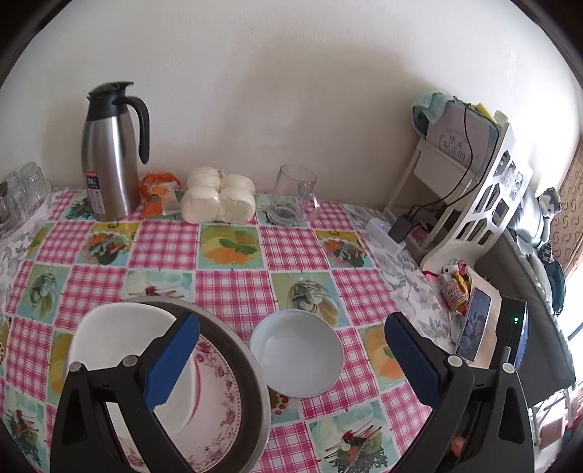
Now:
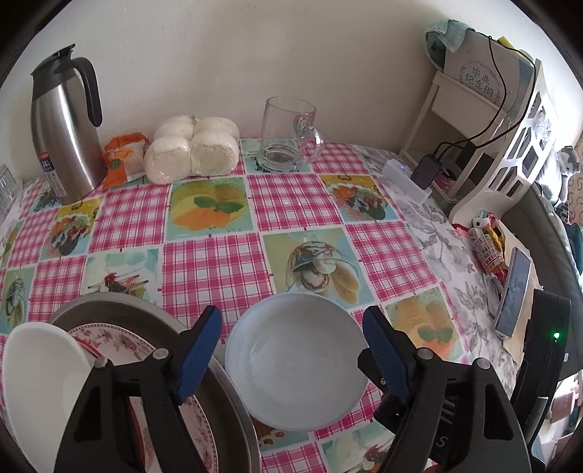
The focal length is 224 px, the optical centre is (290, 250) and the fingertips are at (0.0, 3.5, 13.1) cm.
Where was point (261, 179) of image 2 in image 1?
[270, 230]
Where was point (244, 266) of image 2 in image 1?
[257, 293]
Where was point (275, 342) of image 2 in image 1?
[280, 343]
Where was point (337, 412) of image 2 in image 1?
[321, 388]
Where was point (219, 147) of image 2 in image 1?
[242, 202]
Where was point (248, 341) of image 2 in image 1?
[263, 339]
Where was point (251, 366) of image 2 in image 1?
[264, 357]
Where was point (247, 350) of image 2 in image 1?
[262, 345]
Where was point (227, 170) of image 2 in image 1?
[245, 220]
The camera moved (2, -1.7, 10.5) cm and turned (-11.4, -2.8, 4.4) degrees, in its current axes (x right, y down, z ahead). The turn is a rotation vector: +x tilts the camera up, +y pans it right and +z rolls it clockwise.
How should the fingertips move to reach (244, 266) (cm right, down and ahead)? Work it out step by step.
Match in image 1: (257, 293)
Lens distortion: small
Without the rotation = (257, 293) rotated by (11.4, 2.8, -4.4) degrees = (270, 250)
Parallax in x = 270 - 244 = 26 px
Pixels from centre = 270 - 290 = -20 px
Depth = (focal length · move right - pixels from centre · move ahead) / parallax = (224 · 2 - (-20) · 10.5) / 26 = (448 - (-210)) / 26 = 658 / 26 = 25.3 cm
Right of the camera = (x - centre x) · depth / focal length = (244 - 290) · 25.3 / 224 = -5.2 cm
Down from the camera = (y - centre y) · depth / focal length = (266 - 250) · 25.3 / 224 = 1.8 cm
Offset = (right, down, depth) - fingertips = (-5.2, 1.8, 25.3) - (0.0, 3.5, 13.1) = (-5.2, -1.7, 12.2) cm
Is that point where the fingertips would close? no
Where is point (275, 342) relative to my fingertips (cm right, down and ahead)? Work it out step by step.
Match in image 1: (280, 343)
Lens distortion: small
Without the rotation = (280, 343) rotated by (11.4, 2.8, -4.4) degrees = (296, 294)
Parallax in y = 294 - 342 = -48 px
Pixels from centre = 294 - 250 = 44 px
Depth = (focal length · move down - pixels from centre · move ahead) / parallax = (224 · (-1.7) - 44 · 10.5) / (-48) = (-380.8 - 462) / (-48) = -842.8 / (-48) = 17.6 cm
Right of the camera ≈ -1.3 cm
Down from the camera ≈ 7.8 cm
Offset = (right, down, depth) - fingertips = (-1.3, 7.8, 17.6) - (0.0, 3.5, 13.1) = (-1.3, 4.3, 4.5) cm
Is that point where the fingertips would close? no
